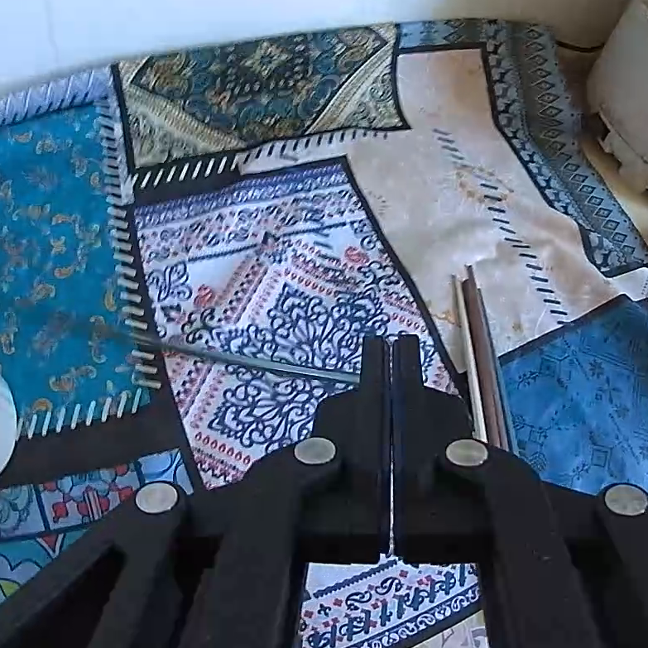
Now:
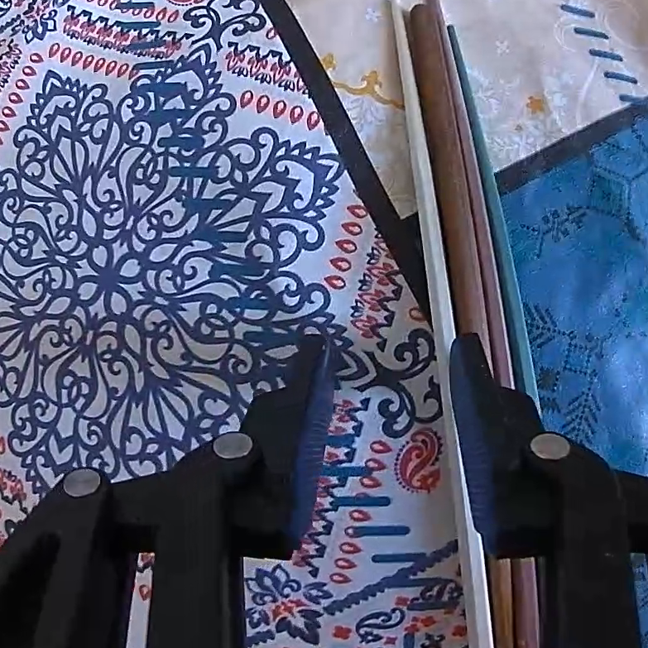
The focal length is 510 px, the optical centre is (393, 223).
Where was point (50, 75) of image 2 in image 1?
[286, 285]
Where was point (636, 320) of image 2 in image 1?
[563, 422]
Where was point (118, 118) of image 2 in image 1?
[331, 316]
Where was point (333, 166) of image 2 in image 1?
[431, 350]
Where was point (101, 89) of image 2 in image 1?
[318, 299]
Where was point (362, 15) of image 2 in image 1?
[442, 282]
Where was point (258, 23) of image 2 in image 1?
[396, 280]
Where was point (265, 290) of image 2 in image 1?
hidden
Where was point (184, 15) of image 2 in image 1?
[357, 269]
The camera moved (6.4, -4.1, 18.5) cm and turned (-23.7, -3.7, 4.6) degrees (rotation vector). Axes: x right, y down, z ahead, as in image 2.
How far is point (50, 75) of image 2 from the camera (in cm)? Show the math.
In image 1: (286, 285)
Lens distortion: too large to triangulate
Depth: about 13.7 cm
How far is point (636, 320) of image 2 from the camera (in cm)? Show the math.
In image 1: (563, 422)
Lens distortion: too large to triangulate
Depth: about 14.6 cm
